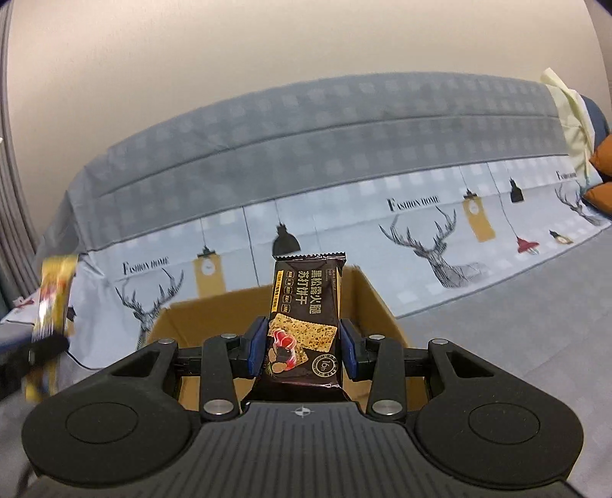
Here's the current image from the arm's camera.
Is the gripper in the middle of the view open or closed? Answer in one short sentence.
It is closed around a dark brown packet.

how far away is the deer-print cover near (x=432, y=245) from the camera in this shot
The distance between the camera and the deer-print cover near (x=432, y=245) comes out to 56.3 cm.

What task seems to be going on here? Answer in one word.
Packing

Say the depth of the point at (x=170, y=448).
The distance between the lens and the point at (x=170, y=448) is 4.0 cm.

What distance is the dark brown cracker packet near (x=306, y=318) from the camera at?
The camera depth at the dark brown cracker packet near (x=306, y=318) is 13.8 cm.

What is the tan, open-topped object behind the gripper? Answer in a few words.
a cardboard box

